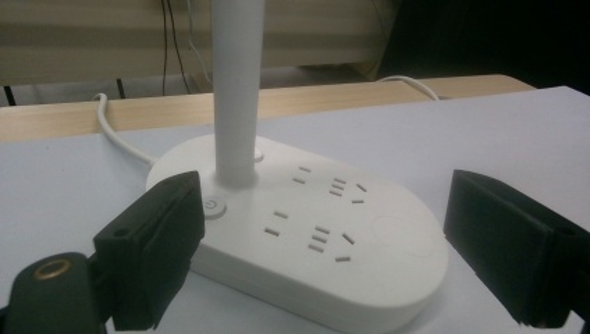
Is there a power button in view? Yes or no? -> Yes.
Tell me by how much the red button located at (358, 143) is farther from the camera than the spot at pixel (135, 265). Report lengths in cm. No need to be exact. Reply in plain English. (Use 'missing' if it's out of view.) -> missing
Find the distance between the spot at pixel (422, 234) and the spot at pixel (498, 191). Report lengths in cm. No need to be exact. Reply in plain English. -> The direct distance between the spot at pixel (422, 234) and the spot at pixel (498, 191) works out to 11 centimeters.
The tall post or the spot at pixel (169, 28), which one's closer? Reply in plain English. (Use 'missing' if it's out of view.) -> The nearer to the camera, of the spot at pixel (169, 28) and the tall post, is the tall post.
